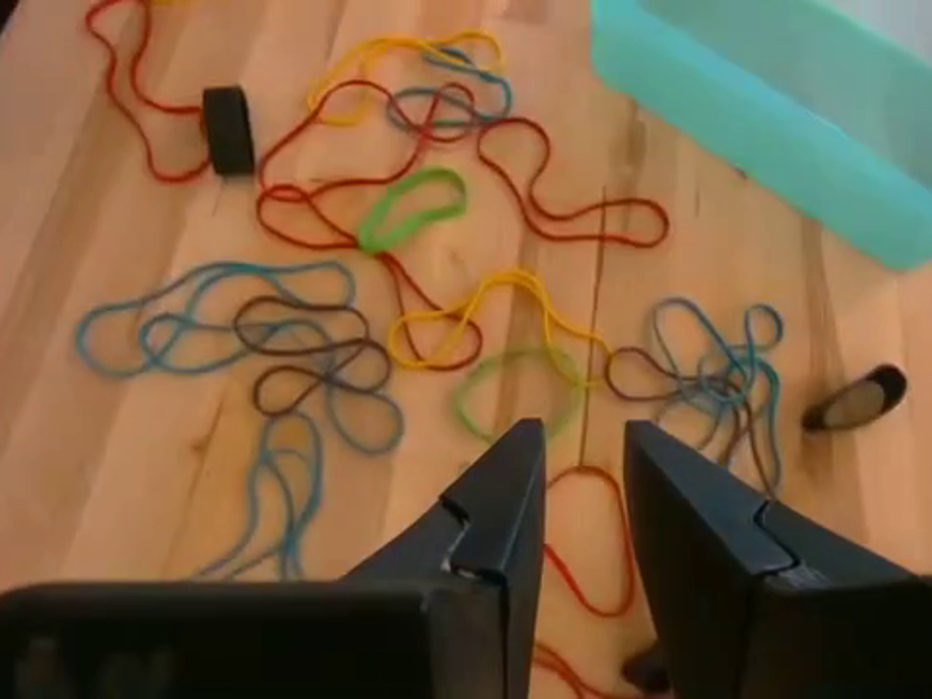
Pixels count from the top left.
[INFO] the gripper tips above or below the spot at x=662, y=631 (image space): above
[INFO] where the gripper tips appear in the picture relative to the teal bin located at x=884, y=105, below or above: below
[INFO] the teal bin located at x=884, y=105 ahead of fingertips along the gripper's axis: 34.4 centimetres
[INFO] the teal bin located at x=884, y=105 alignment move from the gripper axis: right by 21.5 centimetres; up by 5.9 centimetres
